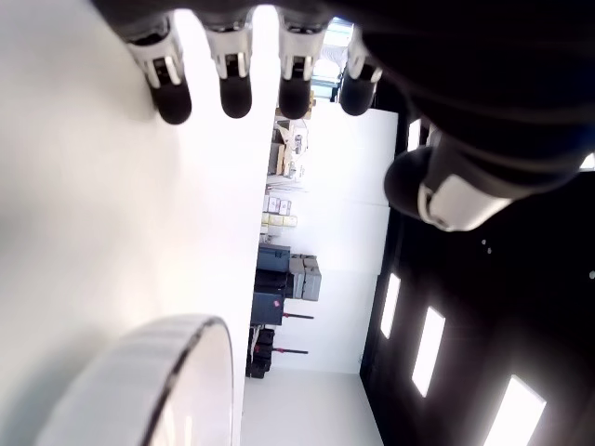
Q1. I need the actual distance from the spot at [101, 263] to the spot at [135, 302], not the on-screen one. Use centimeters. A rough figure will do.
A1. 4 cm.

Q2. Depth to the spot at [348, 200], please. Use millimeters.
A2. 4470 mm.

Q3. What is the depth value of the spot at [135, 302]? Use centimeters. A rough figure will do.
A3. 13 cm.

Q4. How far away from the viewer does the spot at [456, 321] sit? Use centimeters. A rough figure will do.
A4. 296 cm.

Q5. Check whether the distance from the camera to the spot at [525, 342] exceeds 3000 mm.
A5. No.

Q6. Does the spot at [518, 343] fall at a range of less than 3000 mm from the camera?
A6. Yes.

